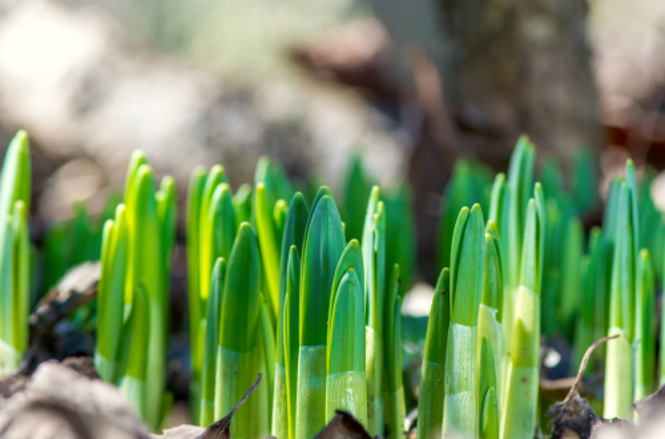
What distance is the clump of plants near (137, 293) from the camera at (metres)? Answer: Looks like 0.357 m.
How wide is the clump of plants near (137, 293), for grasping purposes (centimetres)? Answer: Approximately 2.7 cm.
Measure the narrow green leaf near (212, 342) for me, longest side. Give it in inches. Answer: close to 2.4 in
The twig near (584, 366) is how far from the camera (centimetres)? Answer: It's roughly 32.0 cm from the lens.
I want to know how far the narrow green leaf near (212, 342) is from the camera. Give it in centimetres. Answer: 33.8 cm.
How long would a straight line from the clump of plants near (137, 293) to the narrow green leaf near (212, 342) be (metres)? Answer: Looks like 0.041 m.
